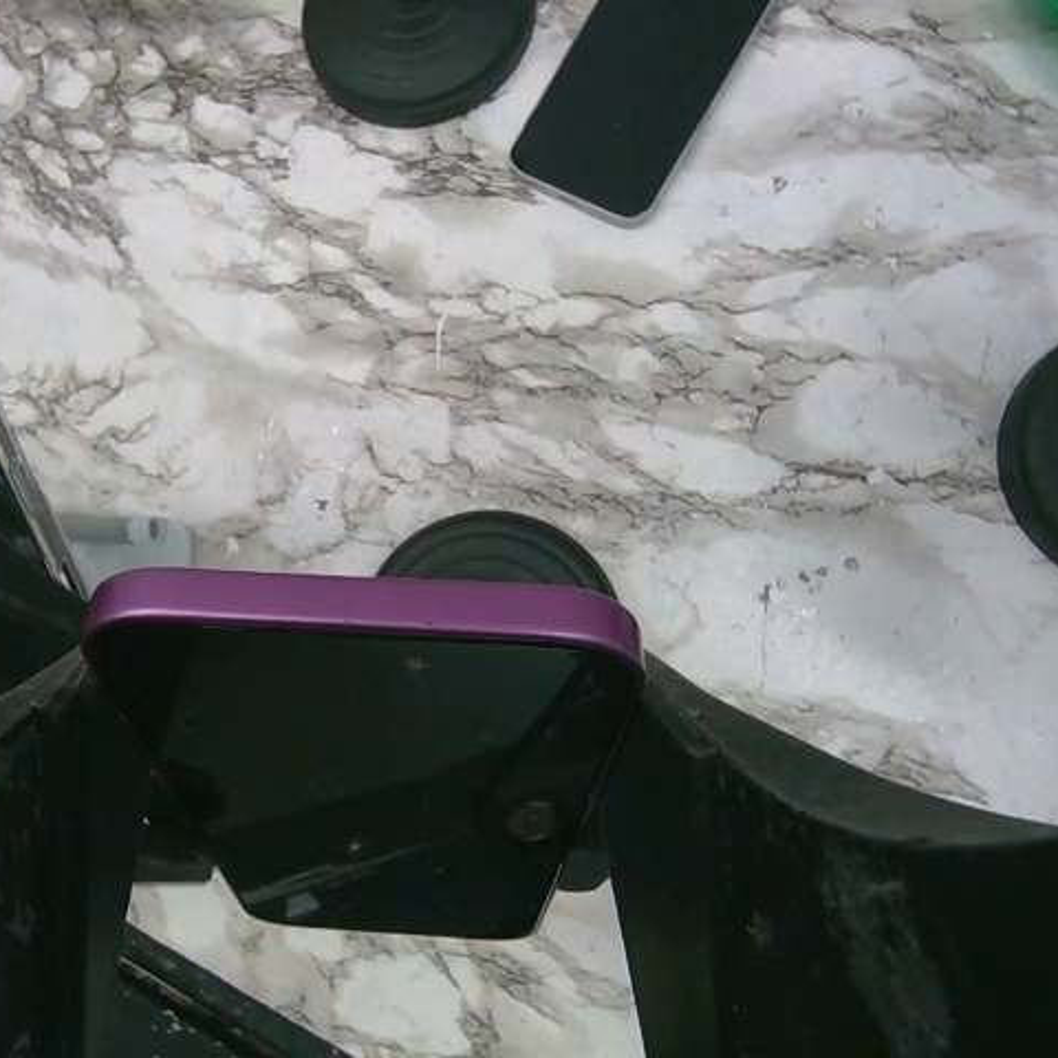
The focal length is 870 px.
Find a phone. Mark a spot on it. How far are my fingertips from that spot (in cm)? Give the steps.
Where the fingertips would meet: at (369, 649), depth ≈ 14.9 cm
Phone: at (609, 131), depth ≈ 38.0 cm
Forward = object depth - fingertip depth = 38.0 - 14.9 = 23.1 cm
Right of the fingertips ≈ 9.7 cm
Down from the fingertips ≈ -19.8 cm
Distance = √(forward² + right² + down²) = √(23.1² + 9.7² + (-19.8)²) = 31.9 cm
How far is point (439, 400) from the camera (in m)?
0.389
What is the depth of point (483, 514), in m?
0.368
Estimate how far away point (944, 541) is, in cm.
34.1
